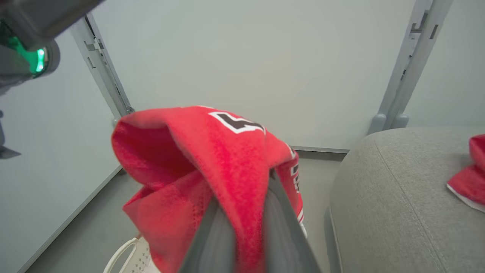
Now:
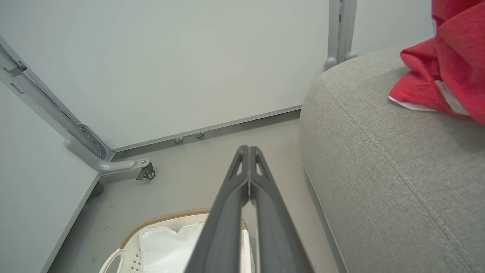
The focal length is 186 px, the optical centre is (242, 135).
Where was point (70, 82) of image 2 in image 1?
[134, 70]
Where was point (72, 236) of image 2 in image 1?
[88, 206]
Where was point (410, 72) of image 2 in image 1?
[473, 167]
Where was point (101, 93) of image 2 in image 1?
[157, 86]
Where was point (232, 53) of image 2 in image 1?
[286, 84]
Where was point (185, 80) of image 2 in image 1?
[235, 96]
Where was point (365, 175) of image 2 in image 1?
[406, 256]
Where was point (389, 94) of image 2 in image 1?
[448, 182]
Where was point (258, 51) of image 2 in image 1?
[311, 89]
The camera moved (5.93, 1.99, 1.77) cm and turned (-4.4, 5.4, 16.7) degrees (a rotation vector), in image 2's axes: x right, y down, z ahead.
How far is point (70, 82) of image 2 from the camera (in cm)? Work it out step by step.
In image 1: (134, 70)
Lens distortion: too large to triangulate
Estimated depth ≈ 61.0 cm
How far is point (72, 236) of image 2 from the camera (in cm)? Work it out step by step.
In image 1: (88, 206)
Lens distortion: too large to triangulate
Estimated depth ≈ 63.0 cm
